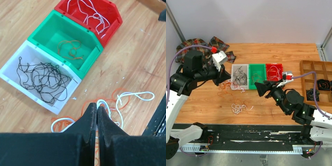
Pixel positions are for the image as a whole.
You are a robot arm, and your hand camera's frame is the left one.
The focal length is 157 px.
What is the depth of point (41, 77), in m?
0.47
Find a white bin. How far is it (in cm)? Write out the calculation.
Position in the image: (10, 69)
Edges: (11, 56), (70, 97)
Apparent size = √((70 − 11)² + (97 − 56)²) = 72 px
Physical size ≈ 18.6 cm
Depth = focal length × physical size ÷ apparent size = 157 × 18.6 ÷ 72 = 40.6 cm
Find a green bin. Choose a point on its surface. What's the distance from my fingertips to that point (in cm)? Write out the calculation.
Where the fingertips would meet: pixel (97, 108), depth ≈ 14.9 cm
Green bin: pixel (50, 33), depth ≈ 49.0 cm
Forward = object depth − fingertip depth = 49.0 − 14.9 = 34.1 cm
Right of the fingertips ≈ -14.9 cm
Down from the fingertips ≈ -19.3 cm
Distance = √(forward² + right² + down²) = √(34.1² + (-14.9)² + (-19.3)²) = 41.9 cm
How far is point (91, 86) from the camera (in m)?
0.48
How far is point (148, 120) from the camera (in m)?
0.47
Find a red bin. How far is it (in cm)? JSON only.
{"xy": [112, 18], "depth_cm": 51.0}
